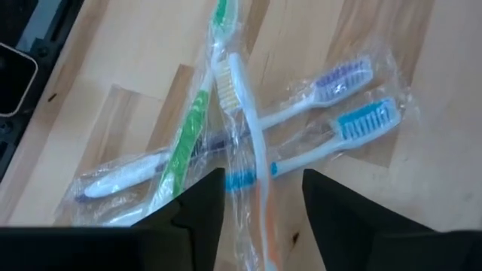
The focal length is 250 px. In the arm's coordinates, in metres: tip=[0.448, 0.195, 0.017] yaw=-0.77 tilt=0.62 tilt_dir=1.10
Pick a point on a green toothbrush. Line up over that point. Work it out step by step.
Green toothbrush: pixel (223, 21)
Where the gripper would land: (269, 179)
Gap right in the image ≈ -0.027 m
Gap up in the image ≈ 0.099 m
Image right, in the arm's axes = (cos(yaw), sin(yaw)) = (cos(-0.77), sin(-0.77)) = (0.718, -0.696)
Image up, in the arm's axes = (-sin(yaw), cos(yaw)) = (0.696, 0.718)
Move = gap right × image right + gap up × image up = -0.027 × (0.718, -0.696) + 0.099 × (0.696, 0.718) = (0.050, 0.090) m
Target = tip + move = (0.448, 0.195) + (0.050, 0.090) = (0.498, 0.285) m
Distance to move = √(0.050² + 0.090²) = 0.103 m
Lined up to begin with (within 0.02 m)? 0.103 ≥ 0.02, so no
